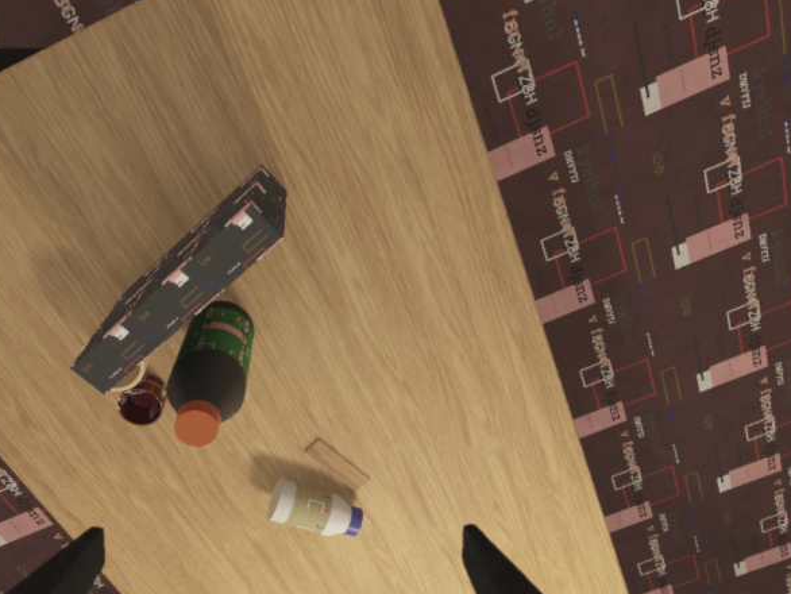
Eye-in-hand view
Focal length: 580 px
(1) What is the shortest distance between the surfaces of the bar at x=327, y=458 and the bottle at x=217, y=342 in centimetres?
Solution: 12 centimeters.
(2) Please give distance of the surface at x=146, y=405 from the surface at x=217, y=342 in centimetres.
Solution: 16 centimeters.
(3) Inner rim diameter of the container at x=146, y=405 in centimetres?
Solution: 4 centimeters.
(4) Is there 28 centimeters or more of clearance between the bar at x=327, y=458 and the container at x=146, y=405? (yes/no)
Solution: No.
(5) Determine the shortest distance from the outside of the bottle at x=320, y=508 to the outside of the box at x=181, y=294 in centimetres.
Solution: 22 centimeters.
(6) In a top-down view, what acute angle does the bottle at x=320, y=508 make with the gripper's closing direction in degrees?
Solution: 23°.
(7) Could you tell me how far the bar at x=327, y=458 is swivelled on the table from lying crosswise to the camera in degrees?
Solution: 48°.
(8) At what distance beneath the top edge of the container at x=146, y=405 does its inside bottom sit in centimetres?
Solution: 3 centimeters.
